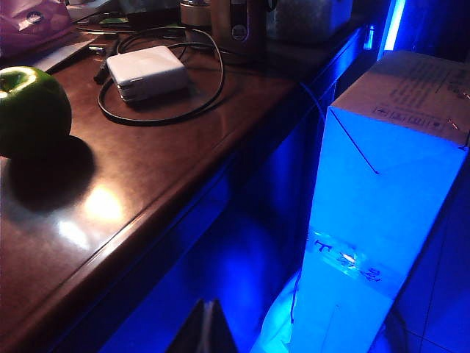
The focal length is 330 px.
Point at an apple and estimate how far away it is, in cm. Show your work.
Location: (33, 112)
Endpoints: (35, 68), (35, 151)
Size in pixels = 151 − 68 = 83 px
Actual size ≈ 7.2 cm
Depth = focal length × actual size ÷ size in pixels = 330 × 7.2 ÷ 83 = 28.6 cm
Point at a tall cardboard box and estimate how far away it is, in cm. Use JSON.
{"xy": [389, 213], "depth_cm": 32.4}
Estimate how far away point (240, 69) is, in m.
0.45
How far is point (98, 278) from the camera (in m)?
0.22
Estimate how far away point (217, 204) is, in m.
0.31
